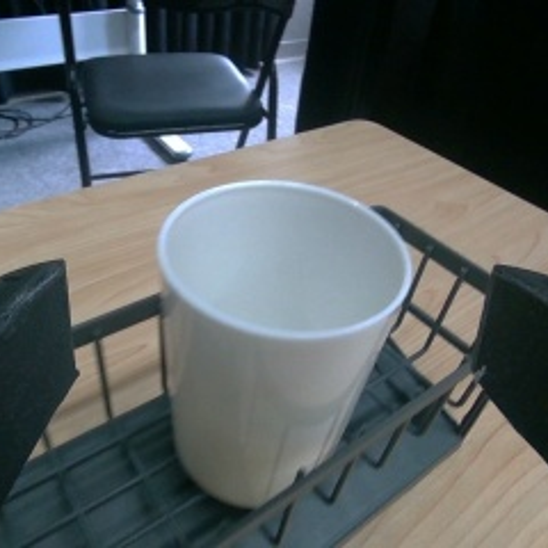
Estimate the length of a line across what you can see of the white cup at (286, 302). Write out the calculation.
Physical size ~ 9.9 cm
Opposite edges: (279, 182), (297, 471)
Size in pixels = sqrt((297 - 279)**2 + (471 - 182)**2) = 290 px
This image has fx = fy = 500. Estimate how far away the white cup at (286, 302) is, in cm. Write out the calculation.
Distance = focal length * physical size / size in pixels = 500 * 9.9 / 290 = 17.1 cm
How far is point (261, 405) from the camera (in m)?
0.14
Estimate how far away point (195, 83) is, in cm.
108.3
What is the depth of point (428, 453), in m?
0.24
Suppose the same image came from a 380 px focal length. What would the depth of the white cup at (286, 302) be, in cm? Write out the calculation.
Distance = focal length * physical size / size in pixels = 380 * 9.9 / 290 = 13.0 cm
